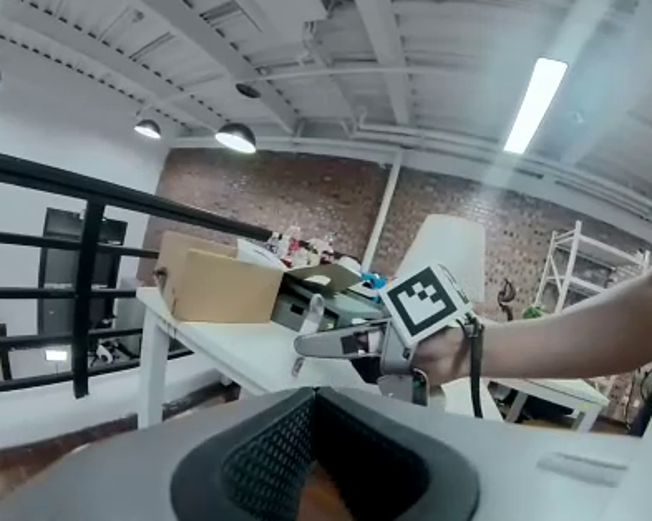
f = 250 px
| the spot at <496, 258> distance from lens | 278 centimeters |
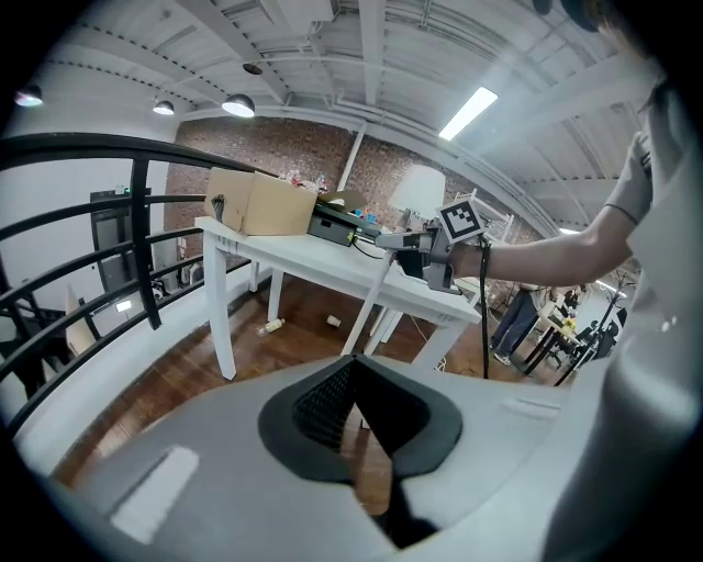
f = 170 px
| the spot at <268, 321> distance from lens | 110 centimeters |
